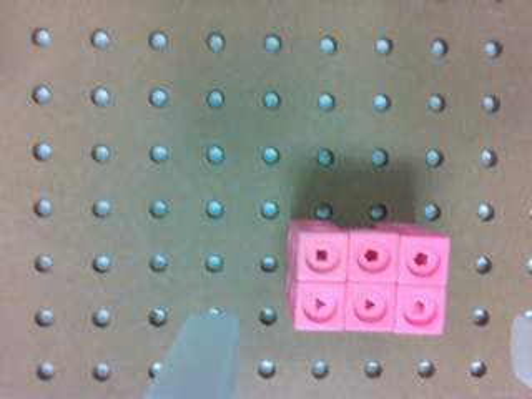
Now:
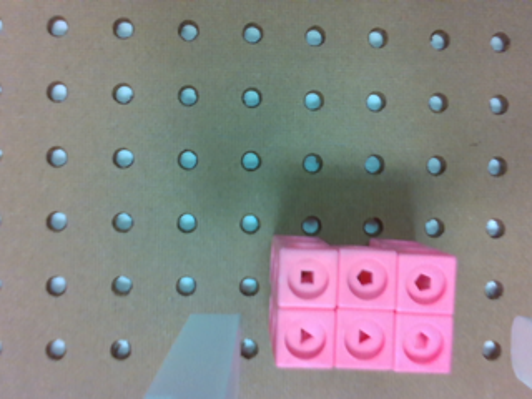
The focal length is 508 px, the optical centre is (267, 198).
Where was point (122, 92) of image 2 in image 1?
[157, 96]
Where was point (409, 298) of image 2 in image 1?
[409, 272]
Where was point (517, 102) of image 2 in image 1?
[508, 101]
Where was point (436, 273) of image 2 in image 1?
[432, 251]
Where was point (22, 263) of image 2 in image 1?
[72, 245]
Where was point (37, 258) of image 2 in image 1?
[85, 241]
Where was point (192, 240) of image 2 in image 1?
[218, 224]
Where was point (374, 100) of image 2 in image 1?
[381, 101]
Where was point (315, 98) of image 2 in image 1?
[327, 100]
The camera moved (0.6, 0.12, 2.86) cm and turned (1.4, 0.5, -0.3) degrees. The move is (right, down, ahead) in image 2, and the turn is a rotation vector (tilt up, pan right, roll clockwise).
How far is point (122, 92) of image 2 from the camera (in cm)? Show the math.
In image 1: (157, 96)
Lens distortion: small
With the camera's turn undone = (157, 96) rotated by (-1.4, -0.5, 0.3) degrees = (153, 108)
Shift in x = 153 - 122 = 31 px
Pixels from centre = 153 - 267 = -114 px
Depth = (focal length * move right - pixels from centre * move ahead) / shift = (508 * 0.6 - (-114) * 2.86) / 31 = (304.8 - (-326.04)) / 31 = 630.84 / 31 = 20.3 cm
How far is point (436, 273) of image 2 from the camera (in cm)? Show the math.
In image 1: (432, 251)
Lens distortion: small
With the camera's turn undone = (432, 251) rotated by (-1.4, -0.5, 0.3) degrees = (427, 264)
Shift in x = 427 - 436 = -9 px, too small to triangulate
Estimated depth: about 17.3 cm
